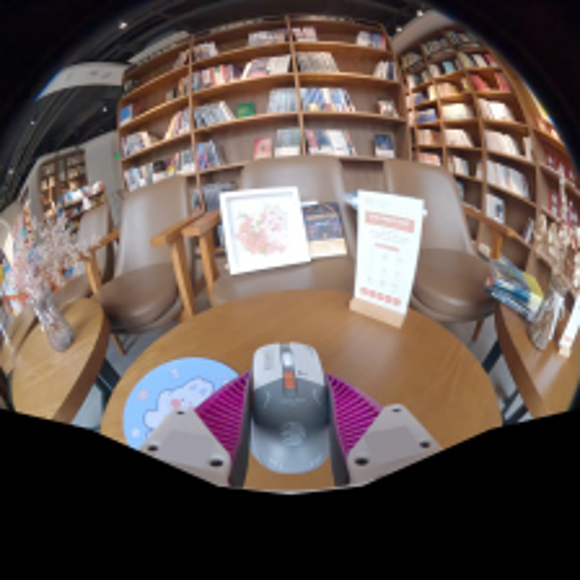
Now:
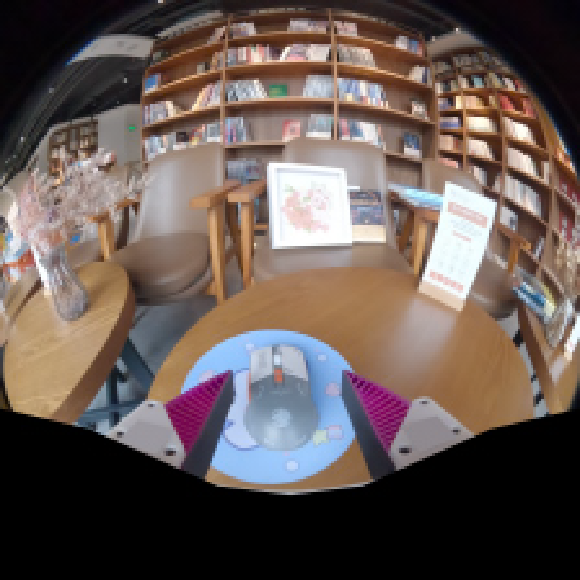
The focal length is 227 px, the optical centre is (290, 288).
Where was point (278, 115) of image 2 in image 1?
[248, 134]
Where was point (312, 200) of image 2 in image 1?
[265, 223]
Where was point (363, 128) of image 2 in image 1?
[331, 136]
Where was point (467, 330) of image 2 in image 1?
[402, 348]
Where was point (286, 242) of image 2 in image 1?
[242, 267]
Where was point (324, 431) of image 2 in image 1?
hidden
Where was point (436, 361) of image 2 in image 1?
hidden
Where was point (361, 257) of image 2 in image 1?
[316, 274]
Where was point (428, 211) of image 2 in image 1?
hidden
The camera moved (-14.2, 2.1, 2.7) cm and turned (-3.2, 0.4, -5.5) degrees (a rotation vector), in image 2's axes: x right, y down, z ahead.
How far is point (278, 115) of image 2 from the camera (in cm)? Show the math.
Same point in image 1: (248, 134)
Lens distortion: too large to triangulate
Depth by eye ≈ 152.2 cm
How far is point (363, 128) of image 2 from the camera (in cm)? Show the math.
Same point in image 1: (331, 136)
Lens distortion: too large to triangulate
Depth by eye ≈ 132.2 cm
